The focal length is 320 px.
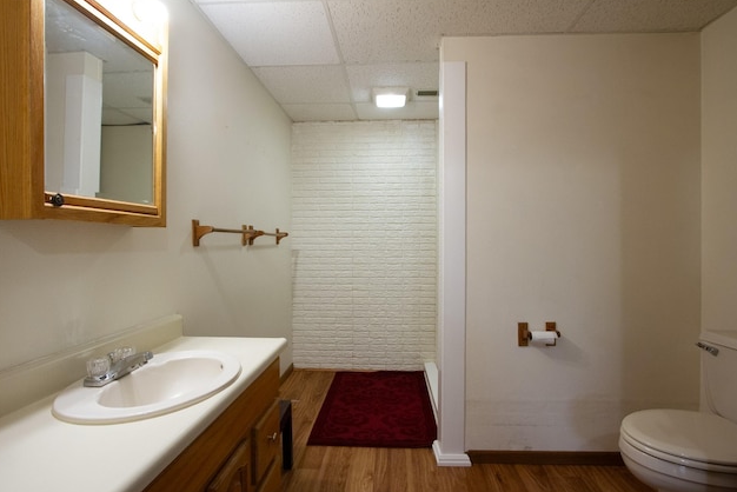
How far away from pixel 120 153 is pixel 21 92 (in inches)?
11.9

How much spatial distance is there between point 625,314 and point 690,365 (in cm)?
43

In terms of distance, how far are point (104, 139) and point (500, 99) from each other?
1753mm

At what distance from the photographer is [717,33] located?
5.29 feet

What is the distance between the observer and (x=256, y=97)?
2205 millimetres

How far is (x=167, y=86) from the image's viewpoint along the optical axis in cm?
124

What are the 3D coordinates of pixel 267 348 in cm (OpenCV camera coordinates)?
(-38, 39, 121)

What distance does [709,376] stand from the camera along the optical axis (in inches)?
58.0

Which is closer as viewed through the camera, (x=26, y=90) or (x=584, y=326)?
(x=26, y=90)

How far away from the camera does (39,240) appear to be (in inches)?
33.2

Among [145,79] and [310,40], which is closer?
[145,79]

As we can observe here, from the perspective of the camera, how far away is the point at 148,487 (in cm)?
60

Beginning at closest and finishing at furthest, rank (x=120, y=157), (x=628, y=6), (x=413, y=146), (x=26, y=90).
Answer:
(x=26, y=90), (x=120, y=157), (x=628, y=6), (x=413, y=146)

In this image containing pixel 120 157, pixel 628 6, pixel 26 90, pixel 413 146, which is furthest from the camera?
pixel 413 146

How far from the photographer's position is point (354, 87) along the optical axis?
235 cm

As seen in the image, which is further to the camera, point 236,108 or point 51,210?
point 236,108

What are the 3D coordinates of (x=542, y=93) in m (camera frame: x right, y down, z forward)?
(0.93, -0.82, 1.73)

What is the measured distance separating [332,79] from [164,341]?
74.7 inches

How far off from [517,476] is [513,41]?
2292mm

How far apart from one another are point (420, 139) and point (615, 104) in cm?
152

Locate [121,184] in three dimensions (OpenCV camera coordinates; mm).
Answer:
(-777, -195, 1013)

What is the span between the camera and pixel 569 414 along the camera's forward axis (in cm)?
175

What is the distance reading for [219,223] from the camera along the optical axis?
5.61 feet
